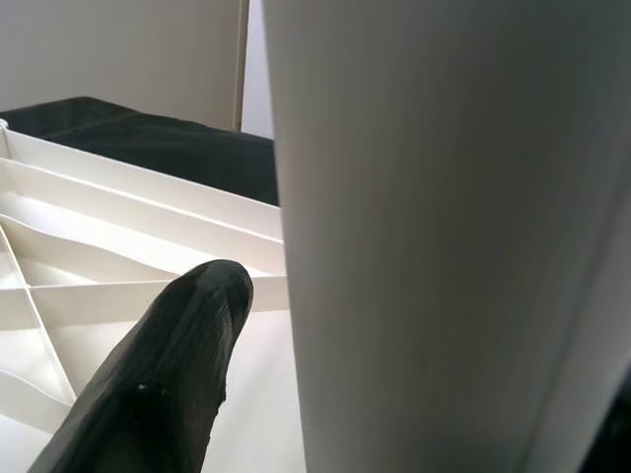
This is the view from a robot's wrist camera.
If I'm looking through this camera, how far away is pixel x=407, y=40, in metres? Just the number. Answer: 0.039
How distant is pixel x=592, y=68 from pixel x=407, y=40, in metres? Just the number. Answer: 0.016
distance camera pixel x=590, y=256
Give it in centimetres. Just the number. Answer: 4.6
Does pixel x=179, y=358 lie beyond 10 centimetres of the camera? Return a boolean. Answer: false
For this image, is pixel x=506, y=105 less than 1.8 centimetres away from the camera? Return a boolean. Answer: false
